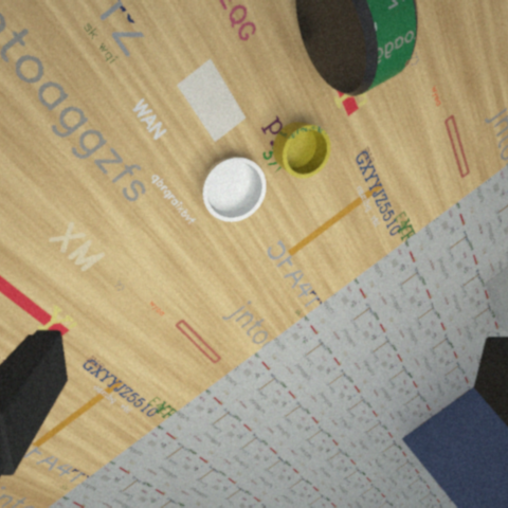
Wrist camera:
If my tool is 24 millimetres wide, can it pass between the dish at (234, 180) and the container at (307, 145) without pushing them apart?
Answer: no
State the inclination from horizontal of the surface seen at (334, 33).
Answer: about 90°
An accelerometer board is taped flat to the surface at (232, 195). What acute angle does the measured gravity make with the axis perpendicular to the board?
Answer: about 0°
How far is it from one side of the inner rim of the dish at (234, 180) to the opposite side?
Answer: about 46 millimetres
